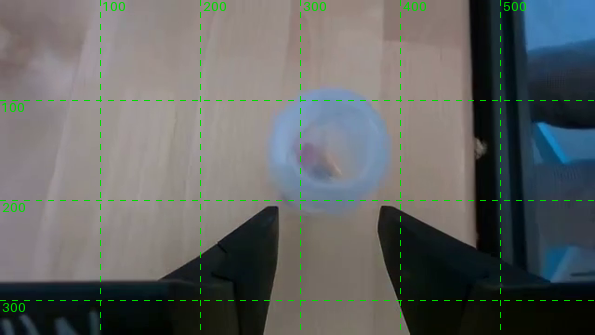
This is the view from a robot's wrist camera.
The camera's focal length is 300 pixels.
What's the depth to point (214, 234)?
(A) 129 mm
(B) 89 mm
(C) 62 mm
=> (A)
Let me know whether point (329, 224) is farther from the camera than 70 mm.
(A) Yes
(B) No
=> (A)
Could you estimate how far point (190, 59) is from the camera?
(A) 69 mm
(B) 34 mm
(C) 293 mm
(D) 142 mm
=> (D)
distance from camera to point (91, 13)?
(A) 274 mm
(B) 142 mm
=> (B)
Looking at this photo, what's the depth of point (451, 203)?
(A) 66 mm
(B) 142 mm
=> (B)
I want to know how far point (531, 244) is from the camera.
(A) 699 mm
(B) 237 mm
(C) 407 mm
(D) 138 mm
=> (D)
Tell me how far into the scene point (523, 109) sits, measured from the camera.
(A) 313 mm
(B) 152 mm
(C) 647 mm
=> (B)
